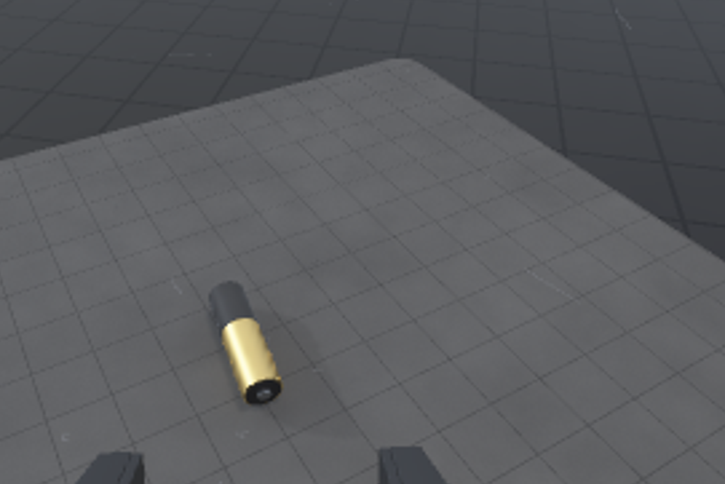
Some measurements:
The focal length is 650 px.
Operator: Distance and direction, both horizontal and vertical, from the gripper's aim to the battery?
Robot: 0.8 cm left, then 0.3 cm up.
Operator: The battery — how far ahead of the fingertips along the approach axis?
Robot: Around 8.2 cm.
Operator: How far forward until the jaws are level with the point at (581, 466)?
Robot: Around 5.2 cm.
Operator: Camera view: the point at (581, 466) left or right of the gripper?
Robot: Right.
